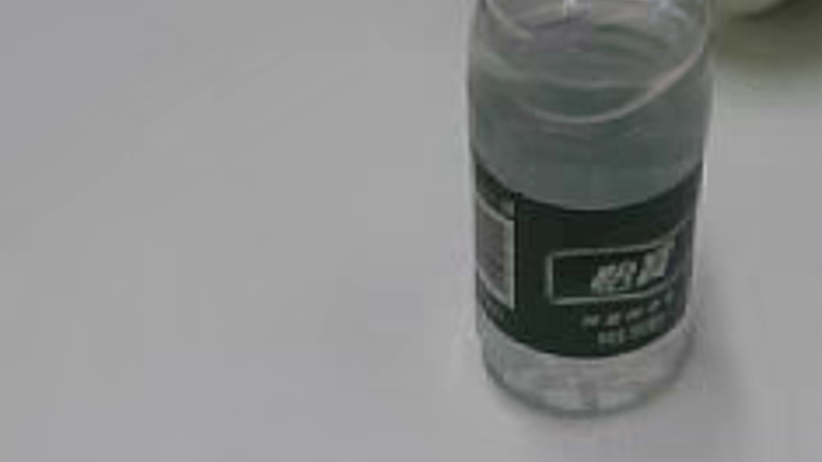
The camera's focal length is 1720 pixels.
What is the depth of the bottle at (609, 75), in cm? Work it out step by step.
Actual size ≈ 5.5 cm
Endpoints: (470, 75), (708, 75)
Size in pixels = 708 - 470 = 238 px
Distance from the camera = focal length · actual size / size in pixels = 1720 · 5.5 / 238 = 39.7 cm
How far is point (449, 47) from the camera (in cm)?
56.6
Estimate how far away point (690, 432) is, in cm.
45.8
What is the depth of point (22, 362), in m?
0.47
